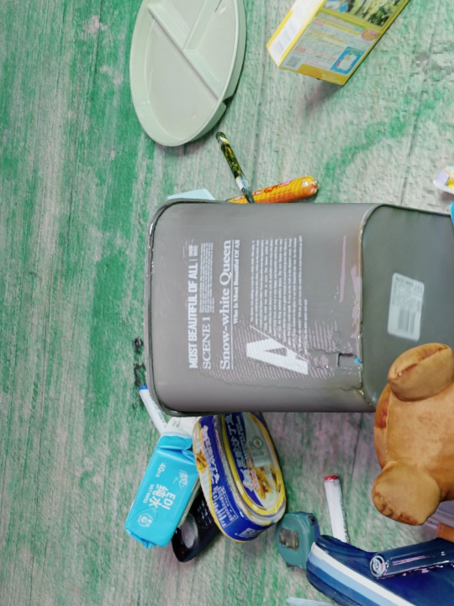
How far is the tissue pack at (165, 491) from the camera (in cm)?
88.4
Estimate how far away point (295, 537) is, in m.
0.774
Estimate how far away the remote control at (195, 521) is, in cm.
90.9
